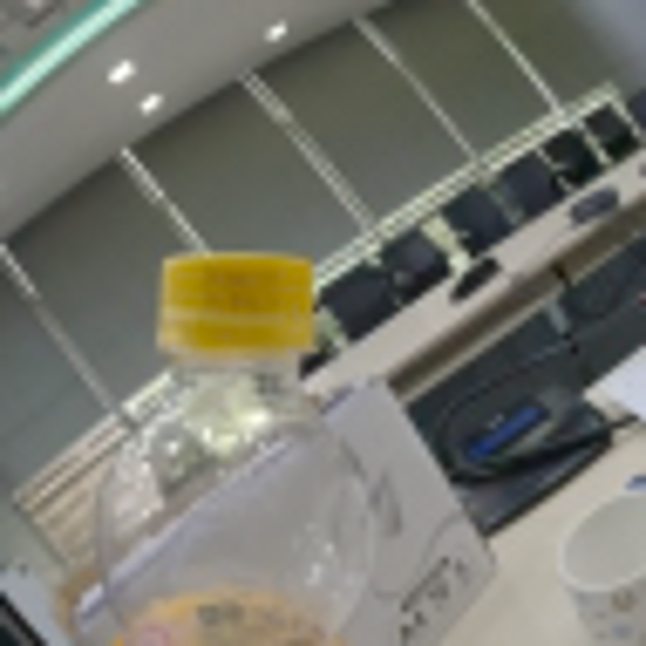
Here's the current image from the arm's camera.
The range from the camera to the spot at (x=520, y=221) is 5.3 m.
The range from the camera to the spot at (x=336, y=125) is 5.4 m.
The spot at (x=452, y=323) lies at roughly 1.8 m from the camera.
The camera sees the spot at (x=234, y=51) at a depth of 4.6 m.
